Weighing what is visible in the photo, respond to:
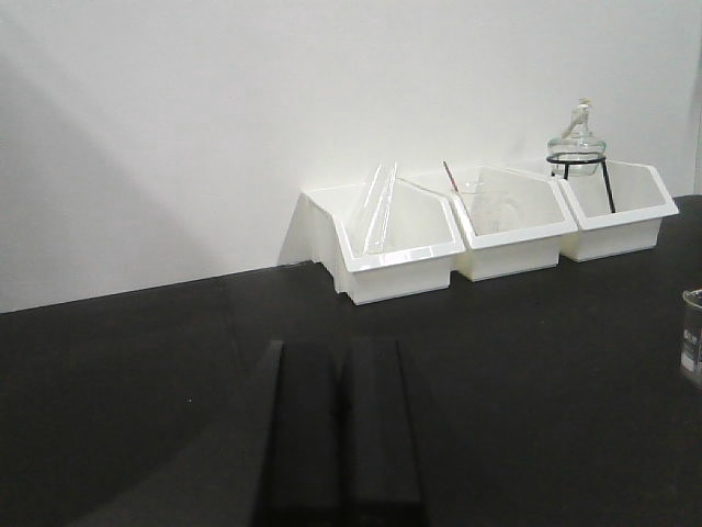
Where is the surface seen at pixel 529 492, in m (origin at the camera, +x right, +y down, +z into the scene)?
(0.122, 0.162, 0.350)

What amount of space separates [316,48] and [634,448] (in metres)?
0.621

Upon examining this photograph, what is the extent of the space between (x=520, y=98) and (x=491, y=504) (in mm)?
899

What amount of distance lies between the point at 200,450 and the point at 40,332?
0.688m

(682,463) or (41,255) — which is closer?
(682,463)

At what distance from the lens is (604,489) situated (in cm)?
34.8

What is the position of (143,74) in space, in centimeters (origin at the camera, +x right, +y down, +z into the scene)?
(-25.9, -21.8, 72.1)

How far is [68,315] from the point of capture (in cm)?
70.8

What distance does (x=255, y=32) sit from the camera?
0.747 meters

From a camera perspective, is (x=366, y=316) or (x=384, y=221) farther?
(x=384, y=221)

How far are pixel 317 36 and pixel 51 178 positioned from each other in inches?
16.11

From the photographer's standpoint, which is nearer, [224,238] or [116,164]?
[116,164]

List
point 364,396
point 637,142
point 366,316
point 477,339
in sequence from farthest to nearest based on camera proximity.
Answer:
point 637,142 > point 366,316 > point 477,339 > point 364,396

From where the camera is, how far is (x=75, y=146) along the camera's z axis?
720 millimetres

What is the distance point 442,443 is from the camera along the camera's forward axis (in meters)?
0.083

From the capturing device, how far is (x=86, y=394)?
1.689 feet

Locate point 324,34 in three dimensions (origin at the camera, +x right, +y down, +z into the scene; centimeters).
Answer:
(-2.1, -29.0, 77.2)

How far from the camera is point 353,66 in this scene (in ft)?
2.609

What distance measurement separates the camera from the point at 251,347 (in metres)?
0.578

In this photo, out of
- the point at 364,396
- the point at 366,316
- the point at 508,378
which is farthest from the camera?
the point at 366,316

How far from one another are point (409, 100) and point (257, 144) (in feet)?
0.799

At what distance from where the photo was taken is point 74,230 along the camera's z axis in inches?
29.27

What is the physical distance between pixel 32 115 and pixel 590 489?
727 millimetres
